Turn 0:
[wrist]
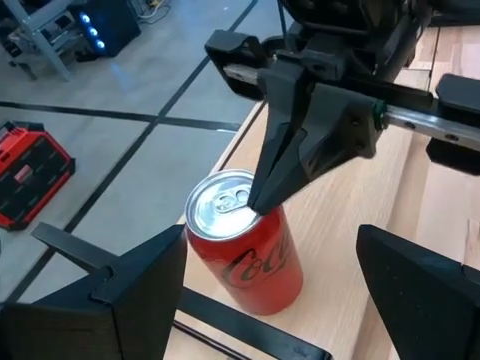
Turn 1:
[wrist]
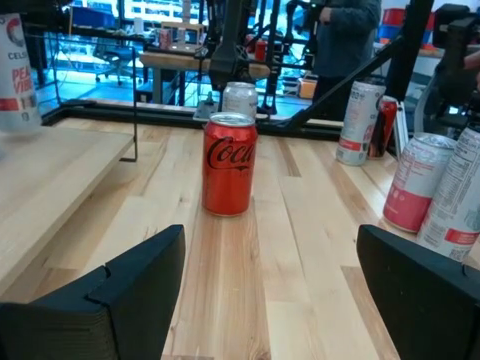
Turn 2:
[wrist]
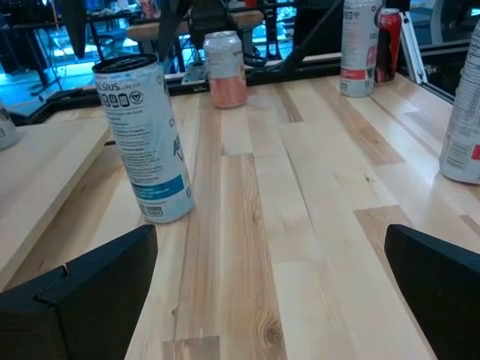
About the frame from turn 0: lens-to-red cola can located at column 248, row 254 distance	20 cm.
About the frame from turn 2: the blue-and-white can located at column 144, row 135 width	5 cm.
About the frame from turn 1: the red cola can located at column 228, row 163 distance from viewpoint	37 cm.
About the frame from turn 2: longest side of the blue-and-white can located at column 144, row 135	16 cm.
